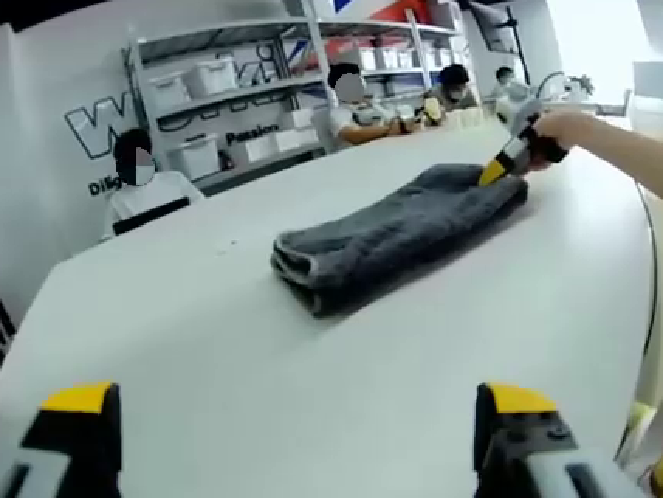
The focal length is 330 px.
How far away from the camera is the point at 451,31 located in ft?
12.912

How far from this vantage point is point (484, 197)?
436mm

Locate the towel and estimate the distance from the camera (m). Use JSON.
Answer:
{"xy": [398, 233], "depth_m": 0.375}

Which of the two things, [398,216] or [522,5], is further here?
[522,5]

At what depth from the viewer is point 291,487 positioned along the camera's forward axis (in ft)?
0.518

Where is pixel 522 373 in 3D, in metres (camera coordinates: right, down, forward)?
(0.139, 0.090, 0.195)

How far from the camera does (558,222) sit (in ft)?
1.235

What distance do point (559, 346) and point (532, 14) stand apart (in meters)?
6.498

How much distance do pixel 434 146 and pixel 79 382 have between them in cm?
116.9

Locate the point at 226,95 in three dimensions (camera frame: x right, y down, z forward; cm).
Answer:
(-72.2, -107.1, 203.0)

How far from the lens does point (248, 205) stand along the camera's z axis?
2.866ft

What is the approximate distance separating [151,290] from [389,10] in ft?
15.649

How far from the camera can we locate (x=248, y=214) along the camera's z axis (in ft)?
2.546

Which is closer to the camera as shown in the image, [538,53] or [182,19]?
[182,19]

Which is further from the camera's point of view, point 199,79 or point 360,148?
point 199,79

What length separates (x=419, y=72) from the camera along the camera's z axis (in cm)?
366.3

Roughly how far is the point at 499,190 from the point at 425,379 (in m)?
0.340

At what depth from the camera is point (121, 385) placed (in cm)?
26.6
